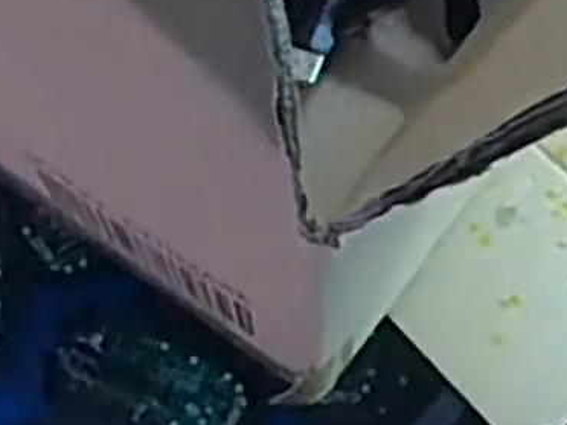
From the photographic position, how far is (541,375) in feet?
1.40

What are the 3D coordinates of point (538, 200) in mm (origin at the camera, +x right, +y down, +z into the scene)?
(99, -5, 448)

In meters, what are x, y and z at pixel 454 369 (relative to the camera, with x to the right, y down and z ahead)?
(0.063, 0.058, 0.428)

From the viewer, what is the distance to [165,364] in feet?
1.95

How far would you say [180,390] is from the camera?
591mm

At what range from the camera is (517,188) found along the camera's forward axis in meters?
0.45

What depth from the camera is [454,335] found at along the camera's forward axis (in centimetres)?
43.3

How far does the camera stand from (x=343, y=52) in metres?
0.46

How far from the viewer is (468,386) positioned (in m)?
0.42

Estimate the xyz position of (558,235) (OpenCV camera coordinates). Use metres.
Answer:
(0.105, 0.009, 0.443)

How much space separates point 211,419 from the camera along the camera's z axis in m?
0.59

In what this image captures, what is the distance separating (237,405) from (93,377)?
0.08 m

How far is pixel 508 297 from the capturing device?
1.433ft

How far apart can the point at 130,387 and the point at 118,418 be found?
17mm
